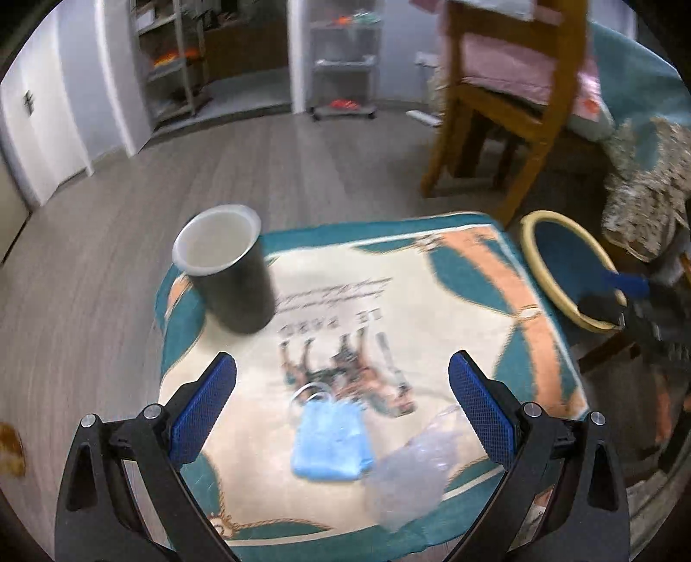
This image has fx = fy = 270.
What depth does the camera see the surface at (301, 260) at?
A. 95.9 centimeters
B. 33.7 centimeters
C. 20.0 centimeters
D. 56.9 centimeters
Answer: B
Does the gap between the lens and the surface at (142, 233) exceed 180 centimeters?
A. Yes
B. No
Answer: B
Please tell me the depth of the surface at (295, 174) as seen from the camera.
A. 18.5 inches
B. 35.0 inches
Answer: B
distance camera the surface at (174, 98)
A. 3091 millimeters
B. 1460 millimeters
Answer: B
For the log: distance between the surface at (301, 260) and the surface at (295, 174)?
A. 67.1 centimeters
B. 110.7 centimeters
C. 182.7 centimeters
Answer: A
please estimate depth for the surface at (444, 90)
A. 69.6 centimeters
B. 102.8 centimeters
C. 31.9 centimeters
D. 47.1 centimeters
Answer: A
